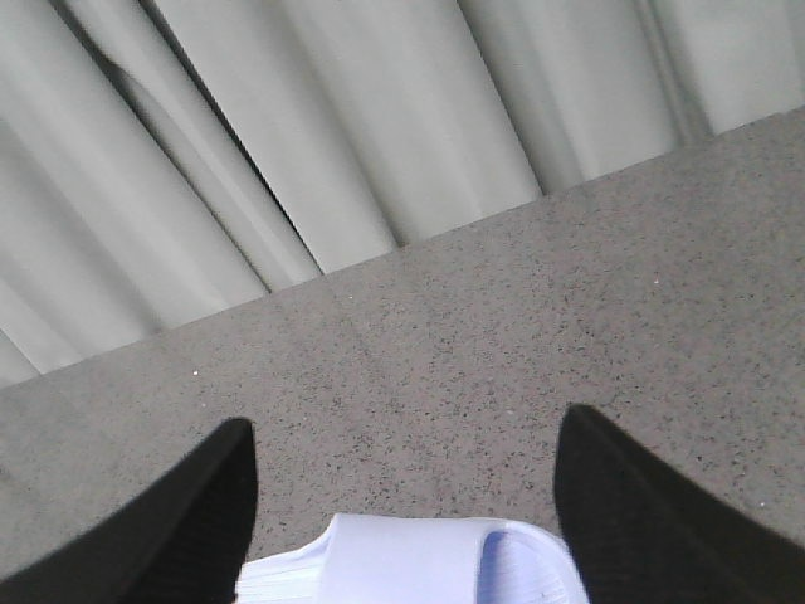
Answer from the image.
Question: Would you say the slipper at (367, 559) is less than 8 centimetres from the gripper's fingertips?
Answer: No

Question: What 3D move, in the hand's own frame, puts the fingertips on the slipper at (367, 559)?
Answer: 1.8 centimetres to the left; 15.5 centimetres down; 13.4 centimetres forward

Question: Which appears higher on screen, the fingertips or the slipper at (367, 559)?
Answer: The fingertips

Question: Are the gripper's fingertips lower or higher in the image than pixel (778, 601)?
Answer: Higher

